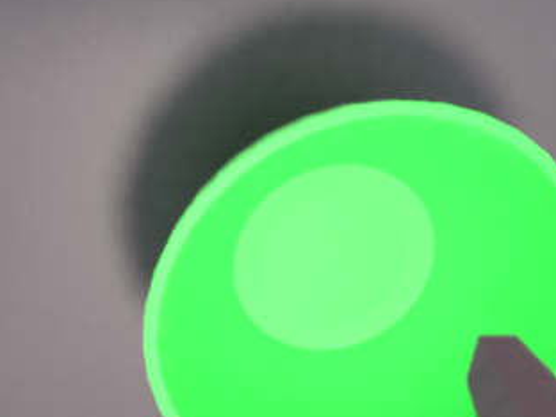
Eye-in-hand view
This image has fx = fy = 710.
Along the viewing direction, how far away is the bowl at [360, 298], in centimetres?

22.4 centimetres

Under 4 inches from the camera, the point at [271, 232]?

no

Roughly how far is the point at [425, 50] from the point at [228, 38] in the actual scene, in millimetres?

55 millimetres

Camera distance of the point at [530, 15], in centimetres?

20.4 centimetres

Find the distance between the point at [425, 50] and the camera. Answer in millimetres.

202 millimetres

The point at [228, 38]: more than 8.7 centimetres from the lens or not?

yes

